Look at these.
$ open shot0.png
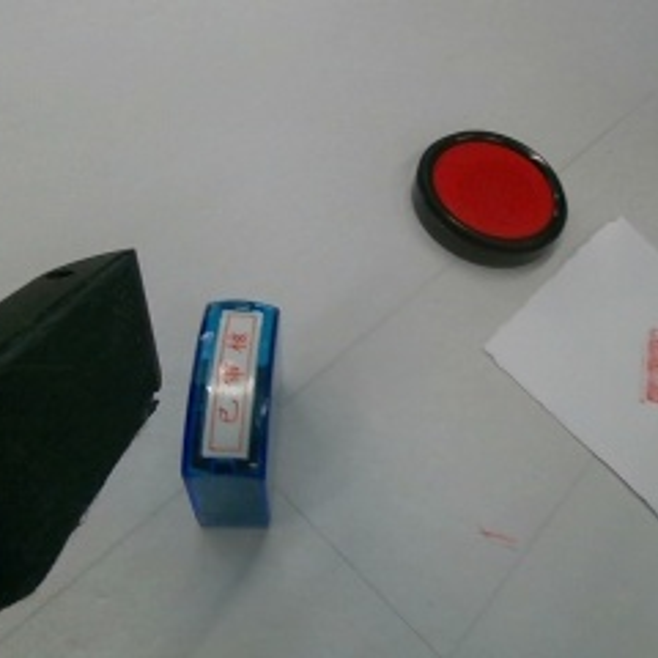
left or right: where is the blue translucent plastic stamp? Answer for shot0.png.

left

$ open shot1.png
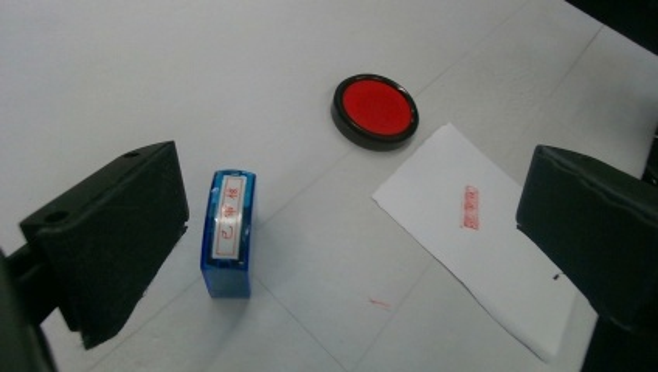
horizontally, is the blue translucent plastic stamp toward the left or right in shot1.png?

left

